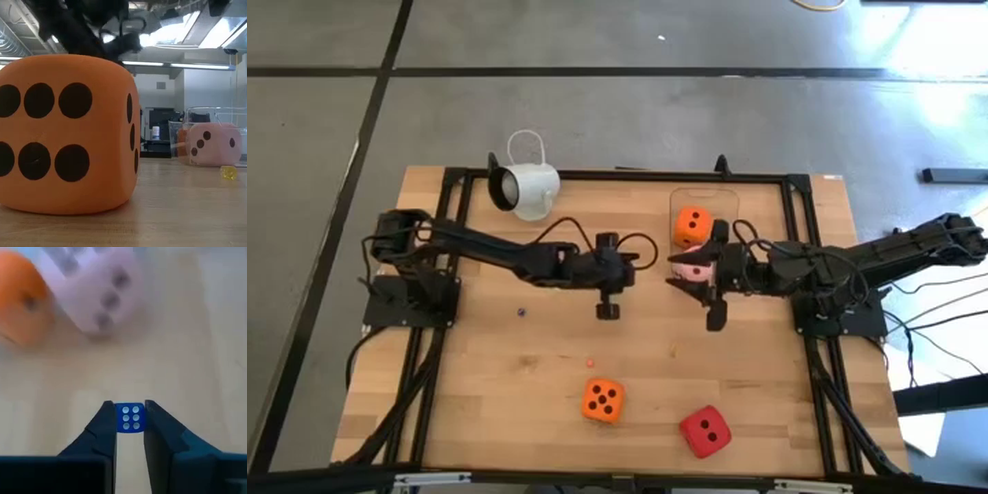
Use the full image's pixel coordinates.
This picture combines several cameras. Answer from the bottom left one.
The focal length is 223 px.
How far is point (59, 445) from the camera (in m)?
0.211
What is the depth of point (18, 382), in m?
0.256
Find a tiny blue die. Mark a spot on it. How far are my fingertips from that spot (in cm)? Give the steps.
Where the fingertips would meet: at (122, 412), depth ≈ 11.0 cm
Tiny blue die: at (131, 417), depth ≈ 9.7 cm
Forward = object depth - fingertip depth = 9.7 - 11.0 = -1.3 cm
Right of the fingertips ≈ 0.3 cm
Down from the fingertips ≈ 0.0 cm
Distance = √(forward² + right² + down²) = √((-1.3)² + 0.3² + 0.0²) = 1.3 cm
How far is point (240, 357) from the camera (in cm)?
18.8
